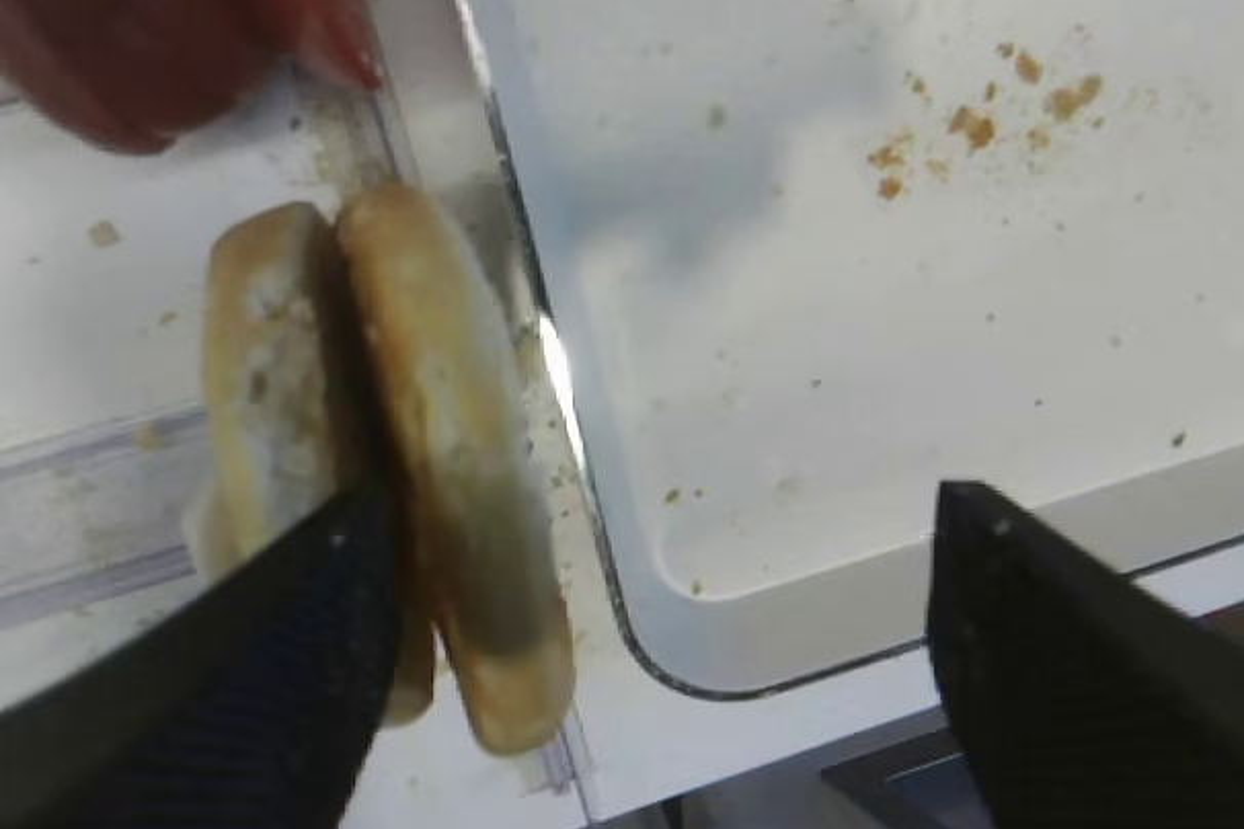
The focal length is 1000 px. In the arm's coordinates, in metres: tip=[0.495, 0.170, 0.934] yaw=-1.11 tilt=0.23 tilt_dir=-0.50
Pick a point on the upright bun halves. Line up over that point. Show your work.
Upright bun halves: pixel (442, 456)
Where the gripper would land: (569, 341)
Gap right in the picture ≈ -0.026 m
Gap up in the picture ≈ 0.011 m (measured parallel to the ground, though from here the point appears below the landing spot)
Picture right, in the arm's axes = (cos(yaw), sin(yaw)) = (cos(-1.11), sin(-1.11)) = (0.445, -0.896)
Picture up, in the arm's axes = (-sin(yaw), cos(yaw)) = (0.896, 0.445)
Move = gap right × picture right + gap up × picture up = -0.026 × (0.445, -0.896) + 0.011 × (0.896, 0.445) = (-0.002, 0.028) m
Goal = tip + move = (0.495, 0.170) + (-0.002, 0.028) = (0.493, 0.198) m
Distance to move = √((-0.002)² + 0.028²) = 0.028 m
Lined up before moving (within 0.02 m)? 0.028 ≥ 0.02, so no
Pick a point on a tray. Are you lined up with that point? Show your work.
Tray: pixel (822, 620)
Where the gripper would land: (569, 341)
Gap right in the picture ≈ 0.057 m
Gap up in the picture ≈ -0.069 m
Picture right, in the arm's axes = (cos(yaw), sin(yaw)) = (cos(-1.11), sin(-1.11)) = (0.445, -0.896)
Picture up, in the arm's axes = (-sin(yaw), cos(yaw)) = (0.896, 0.445)
Move = gap right × picture right + gap up × picture up = 0.057 × (0.445, -0.896) + (-0.069) × (0.896, 0.445) = (-0.036, -0.082) m
Goal = tip + move = (0.495, 0.170) + (-0.036, -0.082) = (0.459, 0.088) m
Distance to move = √((-0.036)² + (-0.082)²) = 0.090 m
Lined up (within 0.02 m)? 0.090 ≥ 0.02, so no
